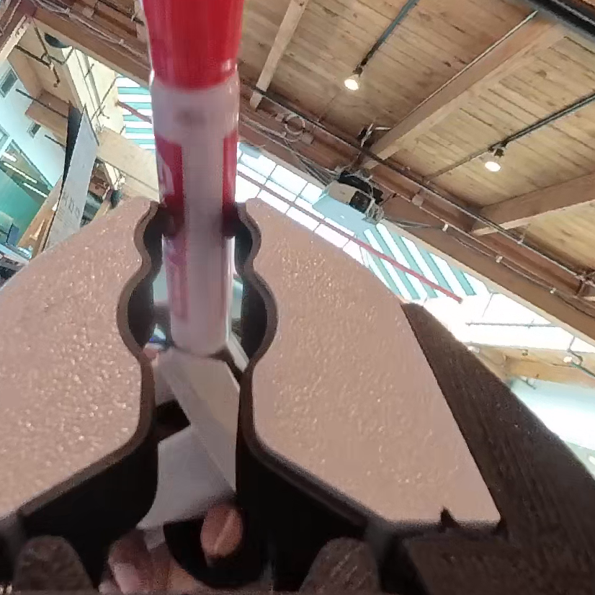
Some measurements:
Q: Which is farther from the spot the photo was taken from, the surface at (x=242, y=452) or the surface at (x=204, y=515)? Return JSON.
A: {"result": "surface at (x=204, y=515)"}
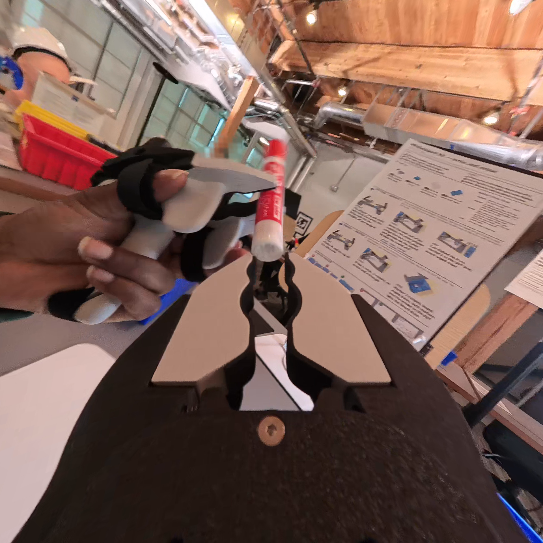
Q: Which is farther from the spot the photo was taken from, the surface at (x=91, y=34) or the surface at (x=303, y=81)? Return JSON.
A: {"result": "surface at (x=91, y=34)"}
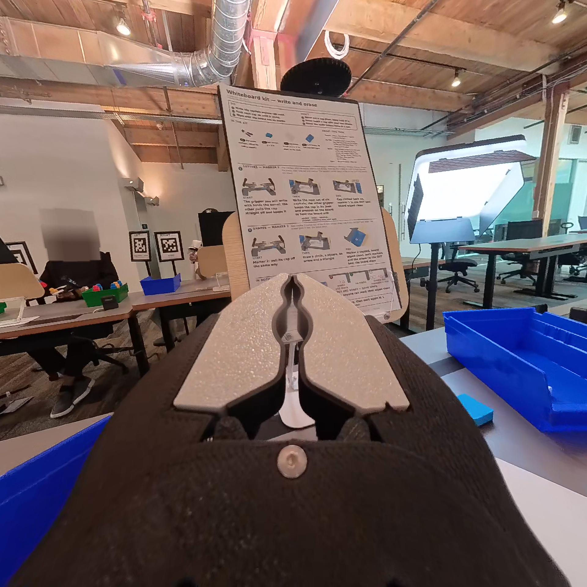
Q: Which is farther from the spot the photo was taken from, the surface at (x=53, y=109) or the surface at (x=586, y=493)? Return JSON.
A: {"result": "surface at (x=53, y=109)"}
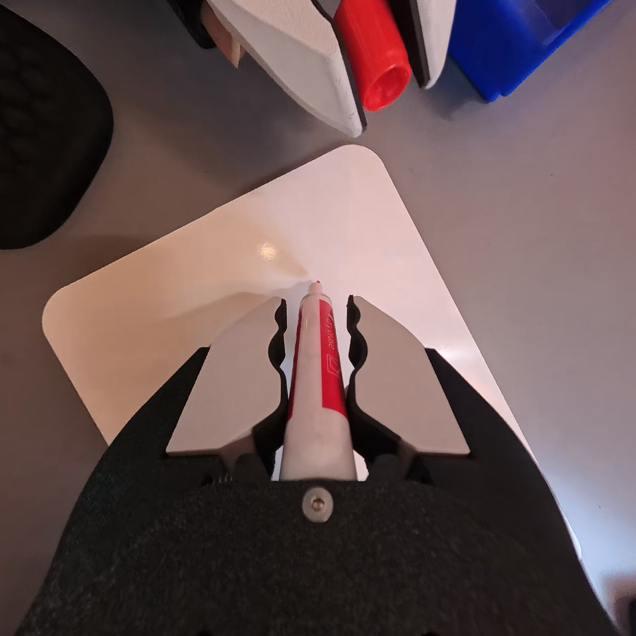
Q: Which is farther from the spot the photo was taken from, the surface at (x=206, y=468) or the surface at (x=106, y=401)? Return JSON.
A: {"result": "surface at (x=106, y=401)"}
